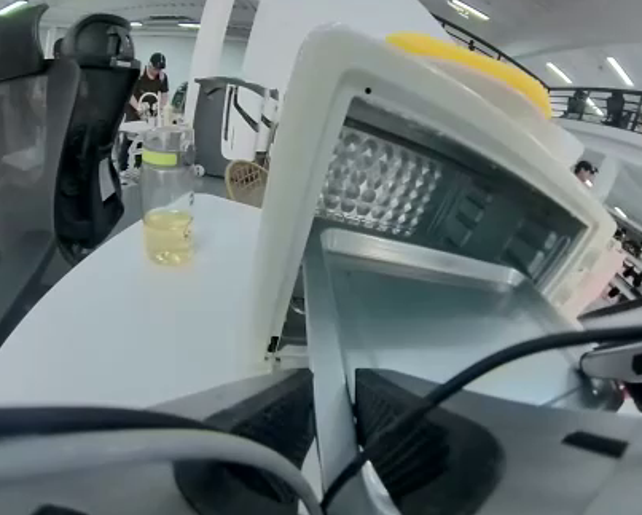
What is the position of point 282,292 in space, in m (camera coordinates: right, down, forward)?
(-0.027, 0.025, 0.165)

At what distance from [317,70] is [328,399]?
0.493 feet

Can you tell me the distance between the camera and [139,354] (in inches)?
7.52

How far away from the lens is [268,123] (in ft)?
9.348

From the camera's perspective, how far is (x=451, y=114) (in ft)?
0.339

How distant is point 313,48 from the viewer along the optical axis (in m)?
0.082

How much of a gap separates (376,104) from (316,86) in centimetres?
3.4

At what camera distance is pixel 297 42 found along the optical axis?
2524 mm

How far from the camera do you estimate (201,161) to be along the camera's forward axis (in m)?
2.412

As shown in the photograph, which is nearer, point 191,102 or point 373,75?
point 373,75

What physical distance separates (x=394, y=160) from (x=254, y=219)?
28.5 centimetres

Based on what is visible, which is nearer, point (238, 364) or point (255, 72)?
point (238, 364)

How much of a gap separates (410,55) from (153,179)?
10.88 inches

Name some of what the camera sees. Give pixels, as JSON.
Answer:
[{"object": "baking tray", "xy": [456, 316]}]

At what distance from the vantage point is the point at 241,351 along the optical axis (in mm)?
228

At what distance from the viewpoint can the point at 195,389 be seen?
184 mm

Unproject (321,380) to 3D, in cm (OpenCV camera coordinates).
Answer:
(0.0, 6.1, 11.2)

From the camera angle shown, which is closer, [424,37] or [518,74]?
[518,74]
